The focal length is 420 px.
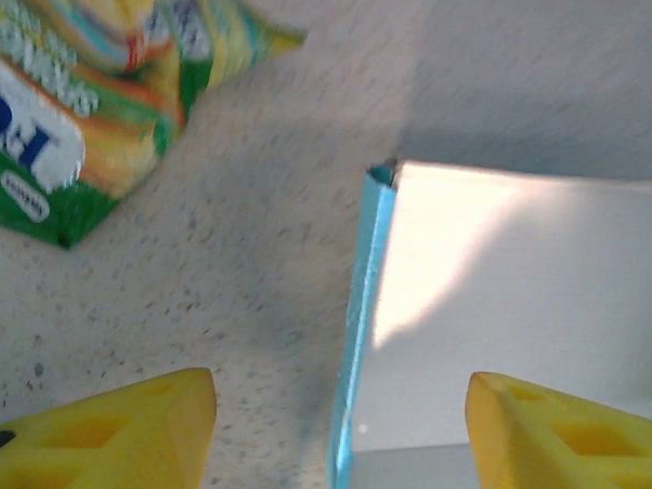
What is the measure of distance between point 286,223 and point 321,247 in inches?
0.84

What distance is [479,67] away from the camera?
0.904ft

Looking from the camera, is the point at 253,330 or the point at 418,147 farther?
the point at 418,147

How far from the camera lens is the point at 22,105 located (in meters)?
0.173

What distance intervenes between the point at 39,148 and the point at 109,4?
2.60 inches

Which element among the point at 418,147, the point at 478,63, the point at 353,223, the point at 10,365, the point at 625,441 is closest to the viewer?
the point at 625,441

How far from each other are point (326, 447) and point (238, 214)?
11.6cm

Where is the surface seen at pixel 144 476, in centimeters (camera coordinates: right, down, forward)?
(-2.7, 3.5, 6.4)

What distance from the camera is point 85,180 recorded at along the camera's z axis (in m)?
0.180

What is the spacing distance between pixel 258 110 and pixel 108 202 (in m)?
0.090

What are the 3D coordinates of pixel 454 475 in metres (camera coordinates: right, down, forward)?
(0.058, 0.105, 0.189)

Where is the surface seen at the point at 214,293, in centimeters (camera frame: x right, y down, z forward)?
(-5.1, 2.3, 19.6)

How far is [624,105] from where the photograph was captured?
0.299 meters

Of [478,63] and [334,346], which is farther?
[478,63]

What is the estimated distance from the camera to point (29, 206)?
0.608ft

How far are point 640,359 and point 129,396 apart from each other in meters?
0.218

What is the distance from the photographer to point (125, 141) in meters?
0.184

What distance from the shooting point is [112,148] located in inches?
7.17

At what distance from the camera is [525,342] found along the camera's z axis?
0.175 m

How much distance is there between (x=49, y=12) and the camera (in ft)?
0.562

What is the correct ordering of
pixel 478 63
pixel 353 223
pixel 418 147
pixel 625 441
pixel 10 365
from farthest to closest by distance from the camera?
1. pixel 478 63
2. pixel 418 147
3. pixel 353 223
4. pixel 10 365
5. pixel 625 441

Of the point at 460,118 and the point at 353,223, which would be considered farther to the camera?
the point at 460,118

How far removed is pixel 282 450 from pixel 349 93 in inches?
7.53
